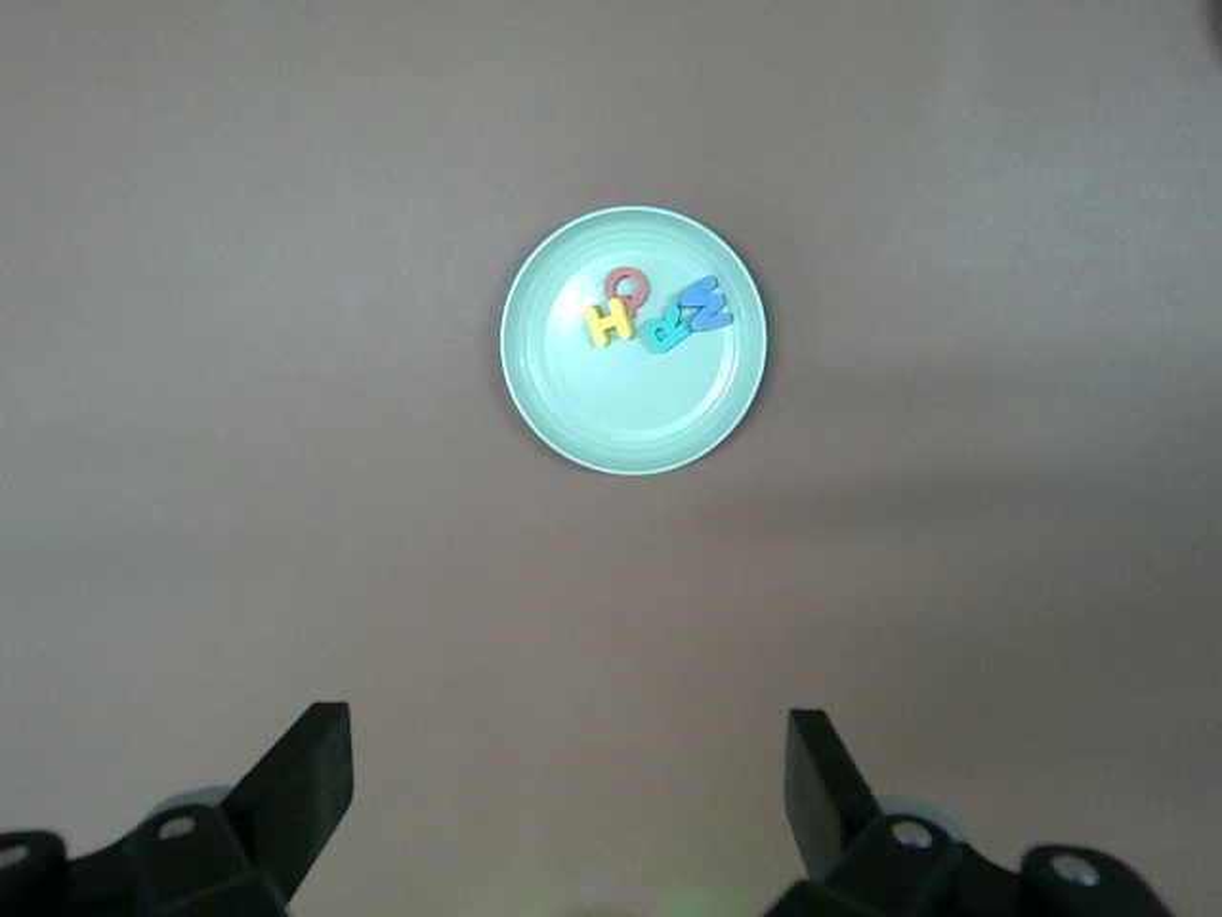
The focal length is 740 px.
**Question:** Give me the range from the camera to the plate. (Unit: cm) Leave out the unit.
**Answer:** 58.1

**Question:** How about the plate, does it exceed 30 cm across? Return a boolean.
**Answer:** False

